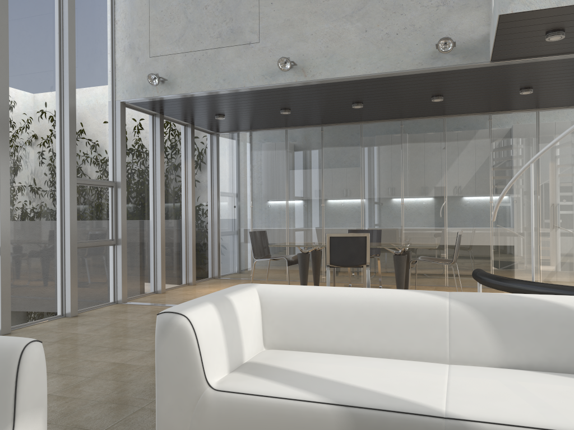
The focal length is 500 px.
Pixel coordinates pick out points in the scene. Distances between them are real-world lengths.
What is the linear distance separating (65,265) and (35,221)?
645 millimetres

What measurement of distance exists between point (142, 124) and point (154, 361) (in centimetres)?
427

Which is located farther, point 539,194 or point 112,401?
point 539,194

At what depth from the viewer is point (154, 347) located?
433cm

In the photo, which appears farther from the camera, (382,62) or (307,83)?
(307,83)

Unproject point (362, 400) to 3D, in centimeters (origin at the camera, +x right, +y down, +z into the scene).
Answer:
(31, 76, 204)

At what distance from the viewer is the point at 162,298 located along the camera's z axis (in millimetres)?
6973

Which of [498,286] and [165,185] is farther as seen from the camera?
[165,185]

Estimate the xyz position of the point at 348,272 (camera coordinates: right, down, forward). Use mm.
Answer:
(969, 908, 7778)

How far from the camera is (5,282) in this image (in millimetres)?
4903

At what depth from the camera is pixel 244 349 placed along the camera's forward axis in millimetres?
2626

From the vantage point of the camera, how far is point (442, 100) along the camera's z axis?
6616 mm

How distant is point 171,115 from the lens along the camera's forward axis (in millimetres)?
7579

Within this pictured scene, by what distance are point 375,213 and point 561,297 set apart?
18.8 ft

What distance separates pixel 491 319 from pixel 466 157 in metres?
5.74

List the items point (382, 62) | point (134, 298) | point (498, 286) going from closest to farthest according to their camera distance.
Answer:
point (498, 286), point (382, 62), point (134, 298)

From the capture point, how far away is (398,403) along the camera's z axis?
1994mm

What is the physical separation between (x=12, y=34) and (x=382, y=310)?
15.7 ft

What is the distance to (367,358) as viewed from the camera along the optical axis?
2.61 m

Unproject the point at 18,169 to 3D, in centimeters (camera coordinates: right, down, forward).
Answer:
(-280, -48, 520)

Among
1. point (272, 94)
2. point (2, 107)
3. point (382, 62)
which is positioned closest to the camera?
point (2, 107)

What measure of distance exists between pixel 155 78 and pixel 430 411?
5.38 metres

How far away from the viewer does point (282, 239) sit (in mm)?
8778
